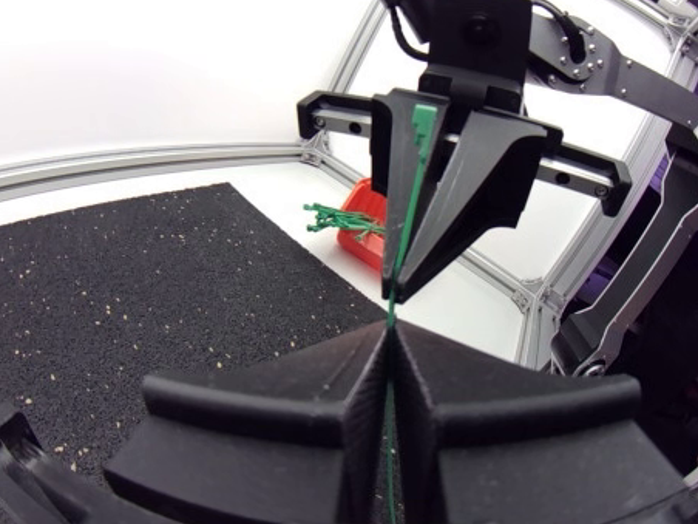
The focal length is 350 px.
### Relative to the camera, is the point at (210, 17) farther off than the point at (464, 135)? Answer yes or no.
Yes

### Out of the point at (643, 135) and the point at (267, 170), which is closer in?
The point at (643, 135)

### Tell me the distance from the camera to the point at (218, 62). A rough figure will do. Don't use digits.
Fifty-six centimetres

### How long would a straight line from the point at (267, 170) to the point at (210, 17) be? A rough figure will do. Don't use digits.
Thirty-eight centimetres

### Could you check which is nearer to the camera, the point at (633, 308) or the point at (618, 187)?
The point at (618, 187)

